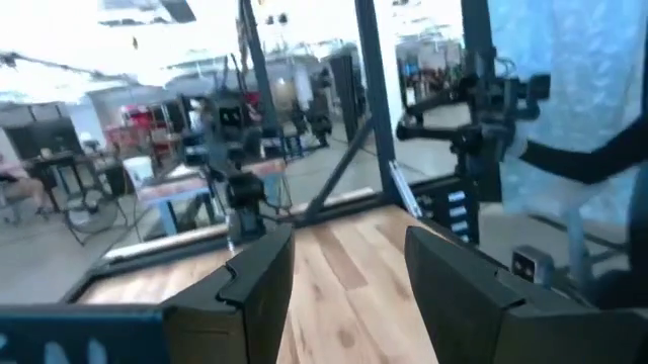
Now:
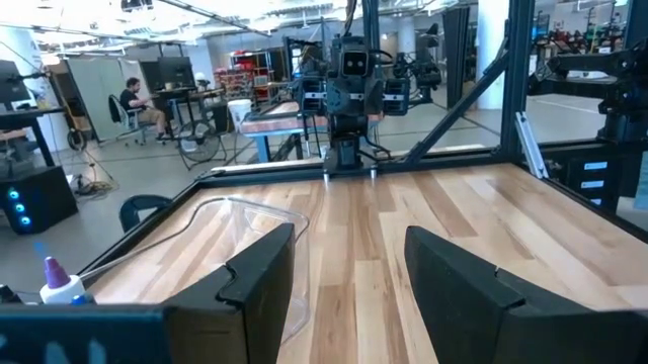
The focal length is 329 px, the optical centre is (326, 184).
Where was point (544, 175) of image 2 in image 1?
[418, 213]
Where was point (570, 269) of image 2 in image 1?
hidden
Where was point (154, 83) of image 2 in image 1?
[26, 150]
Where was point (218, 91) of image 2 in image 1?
[110, 151]
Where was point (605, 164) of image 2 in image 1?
[463, 193]
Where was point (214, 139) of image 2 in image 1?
[110, 204]
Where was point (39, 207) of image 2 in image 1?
out of view
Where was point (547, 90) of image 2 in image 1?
[413, 134]
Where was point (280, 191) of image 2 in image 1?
[185, 269]
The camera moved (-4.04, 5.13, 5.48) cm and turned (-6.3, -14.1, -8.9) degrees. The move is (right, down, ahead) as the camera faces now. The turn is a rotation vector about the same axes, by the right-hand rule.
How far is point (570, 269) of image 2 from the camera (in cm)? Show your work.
Match in image 1: hidden, so can't triangulate
Estimated depth ≈ 36.9 cm
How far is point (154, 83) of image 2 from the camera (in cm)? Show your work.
Match in image 1: (26, 150)
Lens distortion: small
Without the rotation = (26, 150) rotated by (6.3, 14.1, 8.9) degrees = (154, 87)
Disparity in y = 87 − 83 = 4 px, too small to triangulate
Estimated depth ≈ 423.1 cm
